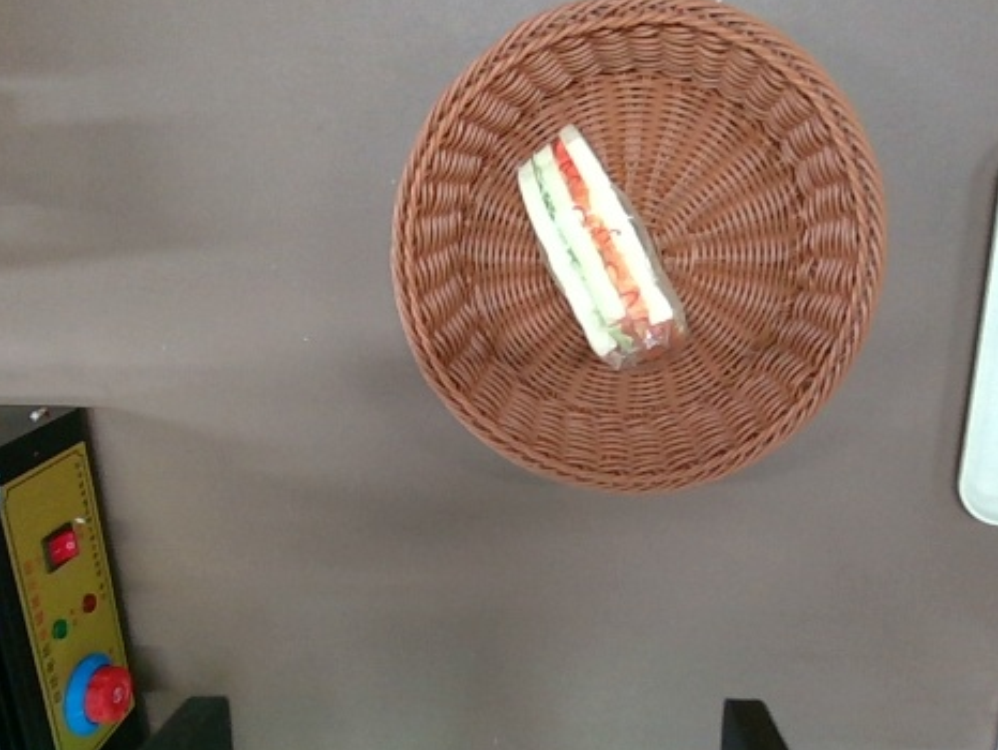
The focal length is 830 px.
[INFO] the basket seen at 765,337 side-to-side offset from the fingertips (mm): right 159
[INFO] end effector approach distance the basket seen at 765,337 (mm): 395
